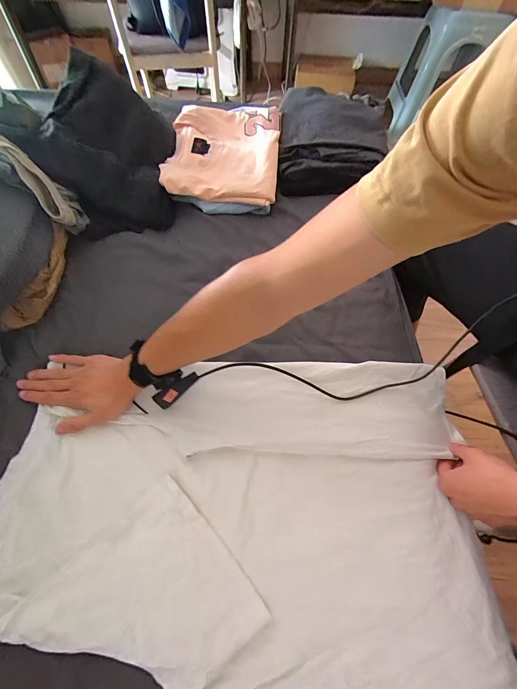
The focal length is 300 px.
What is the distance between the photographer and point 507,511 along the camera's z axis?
1.199 ft

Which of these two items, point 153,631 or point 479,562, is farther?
point 479,562

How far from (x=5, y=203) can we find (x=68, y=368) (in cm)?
30.7

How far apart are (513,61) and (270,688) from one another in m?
0.57

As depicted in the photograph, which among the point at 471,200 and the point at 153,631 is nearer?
the point at 471,200

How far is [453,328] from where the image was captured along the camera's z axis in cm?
103.6

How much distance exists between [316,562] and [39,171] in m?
0.80

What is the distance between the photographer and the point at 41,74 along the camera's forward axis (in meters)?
1.54

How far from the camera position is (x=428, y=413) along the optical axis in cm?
49.9

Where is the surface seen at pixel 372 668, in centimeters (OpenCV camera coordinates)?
(13.0, 37.1, 33.9)

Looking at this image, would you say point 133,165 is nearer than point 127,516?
No

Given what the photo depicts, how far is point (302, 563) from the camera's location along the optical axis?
0.40 meters

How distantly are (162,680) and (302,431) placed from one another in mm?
320

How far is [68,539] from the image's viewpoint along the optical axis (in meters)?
0.38

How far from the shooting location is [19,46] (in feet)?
4.74

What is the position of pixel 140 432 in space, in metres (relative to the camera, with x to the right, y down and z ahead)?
(-0.180, 0.133, 0.449)

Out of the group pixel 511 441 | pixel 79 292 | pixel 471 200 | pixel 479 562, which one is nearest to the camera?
pixel 471 200

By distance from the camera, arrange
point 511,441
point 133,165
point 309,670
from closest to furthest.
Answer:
point 309,670, point 511,441, point 133,165

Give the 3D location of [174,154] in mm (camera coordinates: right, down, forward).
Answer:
(-208, -473, 736)

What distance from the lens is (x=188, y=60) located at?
1172 millimetres

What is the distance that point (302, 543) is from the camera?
1.334ft

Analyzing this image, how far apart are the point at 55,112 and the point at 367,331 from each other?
0.78 m

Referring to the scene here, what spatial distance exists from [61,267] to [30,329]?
0.13 metres
